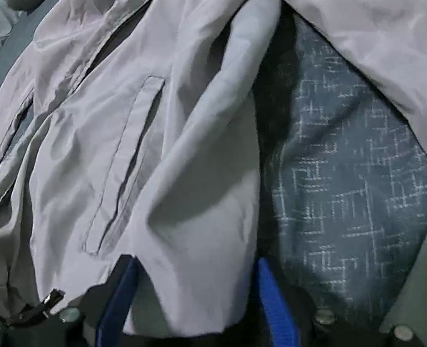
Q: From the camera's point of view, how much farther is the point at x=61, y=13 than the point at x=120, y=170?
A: 15.0 cm
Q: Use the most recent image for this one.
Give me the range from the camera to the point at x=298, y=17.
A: 18.8 cm
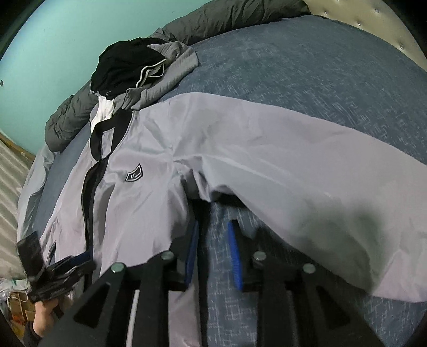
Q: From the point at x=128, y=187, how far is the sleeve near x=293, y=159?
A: 24.3 cm
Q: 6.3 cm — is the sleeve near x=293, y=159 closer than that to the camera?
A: Nope
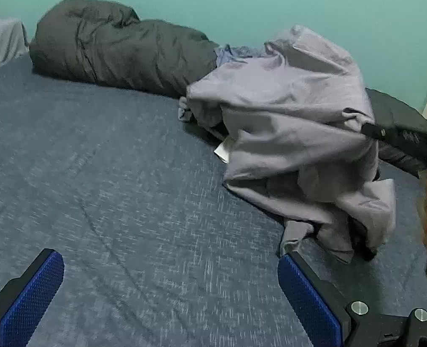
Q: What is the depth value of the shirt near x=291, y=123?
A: 40.9 cm
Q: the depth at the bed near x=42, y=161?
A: 39.5 cm
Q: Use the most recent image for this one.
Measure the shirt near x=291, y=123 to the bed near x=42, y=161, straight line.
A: 44.1 cm
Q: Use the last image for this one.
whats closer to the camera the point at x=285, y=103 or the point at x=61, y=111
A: The point at x=285, y=103
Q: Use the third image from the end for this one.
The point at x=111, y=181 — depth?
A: 18.4 cm
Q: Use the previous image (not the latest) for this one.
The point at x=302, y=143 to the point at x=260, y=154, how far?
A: 4.9 cm
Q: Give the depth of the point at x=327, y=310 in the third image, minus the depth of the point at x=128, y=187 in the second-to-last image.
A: -17.0 cm
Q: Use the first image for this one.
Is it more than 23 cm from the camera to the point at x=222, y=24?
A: Nope
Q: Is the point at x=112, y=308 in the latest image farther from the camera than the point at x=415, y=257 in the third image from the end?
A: Yep
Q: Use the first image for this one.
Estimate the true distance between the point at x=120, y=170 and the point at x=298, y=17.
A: 17.9 cm
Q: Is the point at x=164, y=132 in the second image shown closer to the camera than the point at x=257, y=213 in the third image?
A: Yep
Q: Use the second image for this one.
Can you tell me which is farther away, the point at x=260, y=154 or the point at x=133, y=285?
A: The point at x=260, y=154
